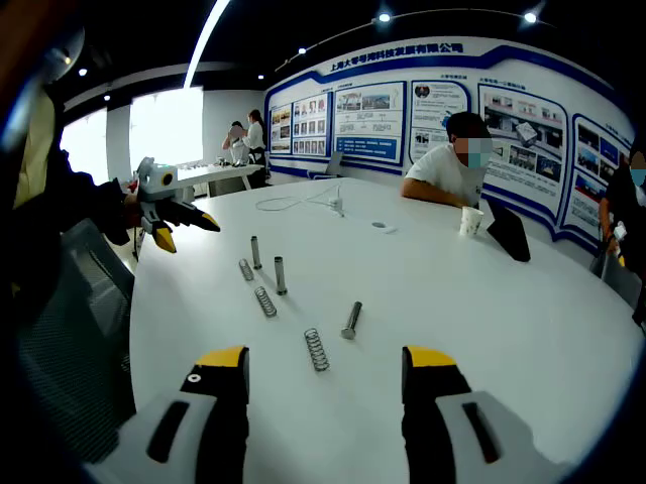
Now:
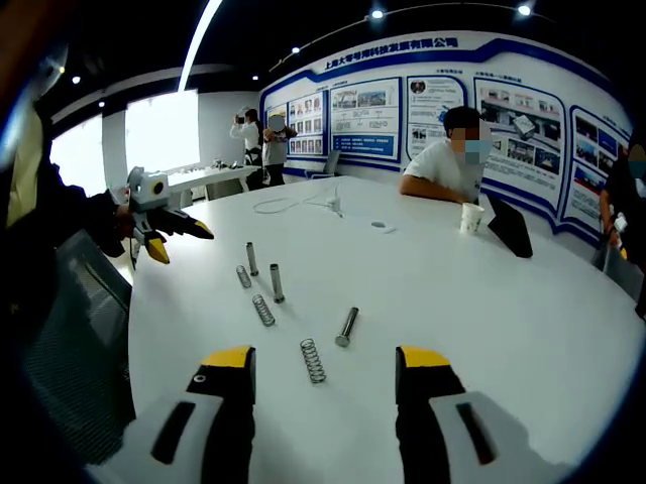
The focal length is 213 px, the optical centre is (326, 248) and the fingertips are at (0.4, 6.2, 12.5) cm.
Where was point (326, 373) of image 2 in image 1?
[329, 362]
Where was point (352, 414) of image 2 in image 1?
[355, 405]
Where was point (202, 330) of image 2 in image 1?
[204, 320]
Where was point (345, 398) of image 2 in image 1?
[348, 389]
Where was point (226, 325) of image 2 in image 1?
[228, 316]
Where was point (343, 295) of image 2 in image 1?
[345, 292]
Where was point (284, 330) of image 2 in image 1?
[286, 320]
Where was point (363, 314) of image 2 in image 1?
[366, 309]
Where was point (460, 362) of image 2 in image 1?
[461, 360]
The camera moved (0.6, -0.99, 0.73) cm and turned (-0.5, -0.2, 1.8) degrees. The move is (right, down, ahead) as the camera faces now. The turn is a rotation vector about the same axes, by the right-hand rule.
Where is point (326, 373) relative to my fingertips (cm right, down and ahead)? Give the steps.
In image 1: (329, 362)
Lens distortion: too large to triangulate
Estimated depth ≈ 19.3 cm
Right of the camera ≈ 0.0 cm
Down from the camera ≈ 12.9 cm
Offset = (right, down, depth) − fingertips = (0.0, 12.9, 19.3) − (0.4, 6.2, 12.5) = (-0.4, 6.7, 6.8) cm
Would closing now pinch that exact spot? no
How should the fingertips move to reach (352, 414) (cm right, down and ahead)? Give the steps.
In image 1: (355, 405)
Lens distortion: too large to triangulate
Estimated depth ≈ 15.0 cm
Right of the camera ≈ 2.4 cm
Down from the camera ≈ 15.2 cm
Offset = (right, down, depth) − fingertips = (2.4, 15.2, 15.0) − (0.4, 6.2, 12.5) = (2.0, 9.0, 2.5) cm
Would closing now pinch that exact spot? no
